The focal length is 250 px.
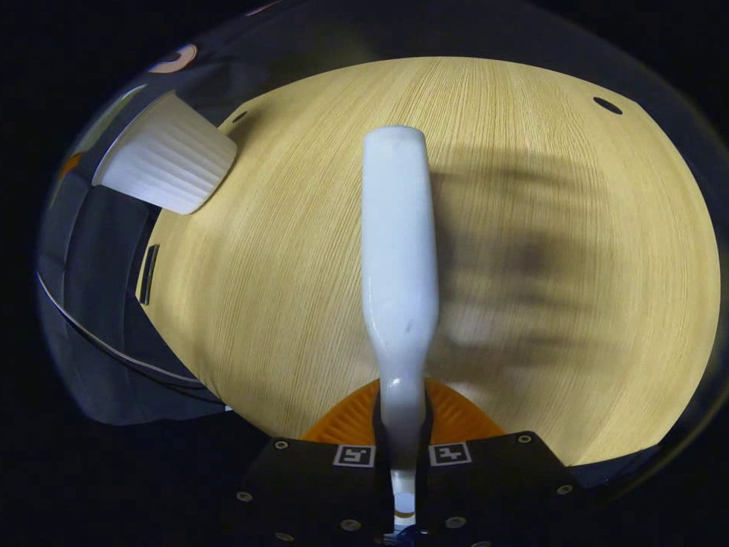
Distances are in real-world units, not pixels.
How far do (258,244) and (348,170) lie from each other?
12.9 cm

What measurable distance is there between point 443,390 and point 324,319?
4.66 inches

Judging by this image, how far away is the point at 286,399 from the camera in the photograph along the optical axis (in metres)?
0.198

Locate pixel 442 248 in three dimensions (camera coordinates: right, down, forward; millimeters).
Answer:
(58, -21, 174)

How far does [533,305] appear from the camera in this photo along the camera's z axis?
0.460 feet

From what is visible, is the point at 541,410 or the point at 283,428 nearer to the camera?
the point at 541,410

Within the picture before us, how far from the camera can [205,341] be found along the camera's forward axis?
0.261 meters

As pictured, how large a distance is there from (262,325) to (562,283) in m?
0.267

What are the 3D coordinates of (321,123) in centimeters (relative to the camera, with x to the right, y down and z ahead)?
(-6.4, -22.7, 26.5)

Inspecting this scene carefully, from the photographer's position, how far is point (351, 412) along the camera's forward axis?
98 mm

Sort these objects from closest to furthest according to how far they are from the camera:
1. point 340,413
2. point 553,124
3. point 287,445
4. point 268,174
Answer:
1. point 287,445
2. point 340,413
3. point 553,124
4. point 268,174

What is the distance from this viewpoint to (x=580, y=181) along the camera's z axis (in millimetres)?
138

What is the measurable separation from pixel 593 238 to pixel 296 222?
27.1 cm

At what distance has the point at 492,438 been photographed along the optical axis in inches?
2.33

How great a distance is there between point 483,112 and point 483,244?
0.193 metres

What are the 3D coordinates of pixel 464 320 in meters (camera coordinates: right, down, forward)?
(0.070, 0.038, 0.157)

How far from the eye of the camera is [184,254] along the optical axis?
323 mm

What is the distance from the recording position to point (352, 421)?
91 millimetres

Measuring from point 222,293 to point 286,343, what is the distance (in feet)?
0.399

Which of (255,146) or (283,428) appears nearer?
(283,428)

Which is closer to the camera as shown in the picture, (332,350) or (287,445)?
(287,445)

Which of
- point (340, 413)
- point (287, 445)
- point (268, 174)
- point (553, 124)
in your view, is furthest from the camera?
point (268, 174)

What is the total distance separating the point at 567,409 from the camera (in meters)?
0.107
